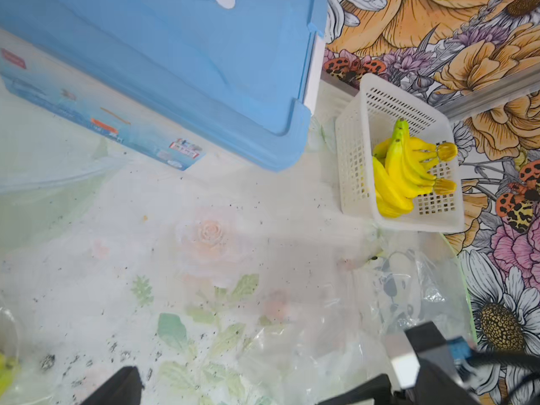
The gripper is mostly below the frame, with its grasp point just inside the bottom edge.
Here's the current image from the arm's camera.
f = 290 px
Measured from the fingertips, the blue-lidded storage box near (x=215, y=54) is 242mm away.
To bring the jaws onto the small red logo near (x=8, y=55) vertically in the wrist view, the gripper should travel 96mm up.
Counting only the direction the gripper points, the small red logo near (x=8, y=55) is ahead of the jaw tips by 184mm.
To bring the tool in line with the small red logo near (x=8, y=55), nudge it left.
